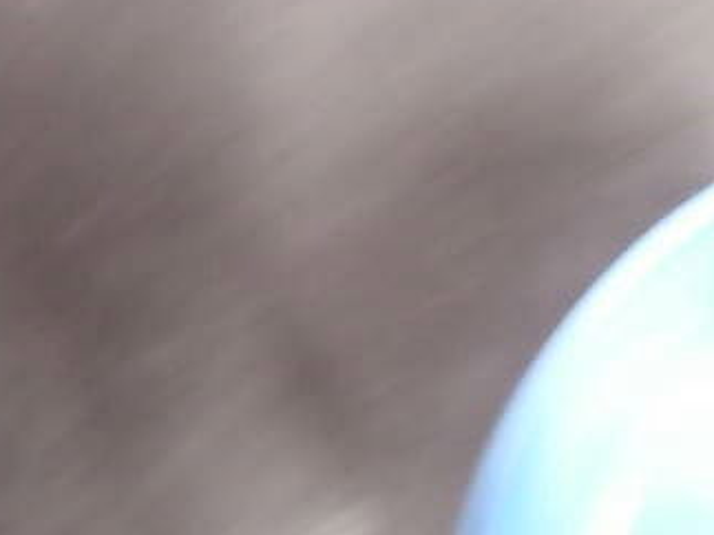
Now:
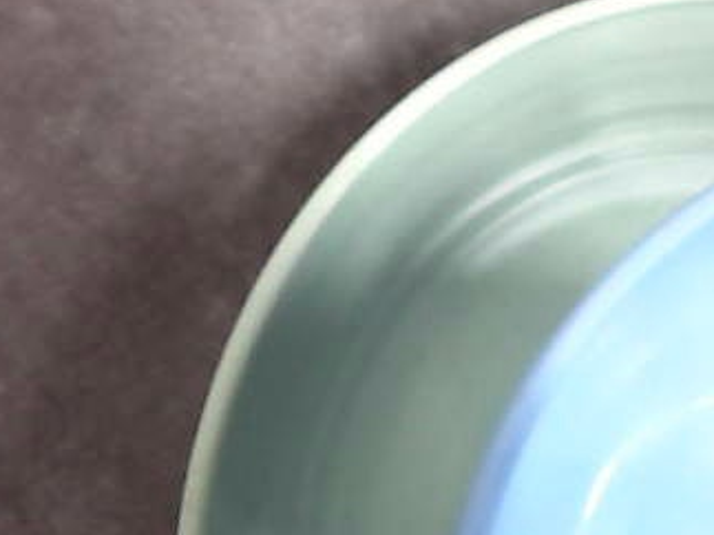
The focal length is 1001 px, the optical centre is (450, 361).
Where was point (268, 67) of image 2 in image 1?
out of view
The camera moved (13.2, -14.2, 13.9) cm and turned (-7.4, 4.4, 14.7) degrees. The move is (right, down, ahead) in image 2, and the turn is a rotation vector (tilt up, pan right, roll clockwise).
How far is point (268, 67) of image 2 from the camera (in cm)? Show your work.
In image 1: out of view, so can't triangulate
Depth by eye ≈ 17.3 cm
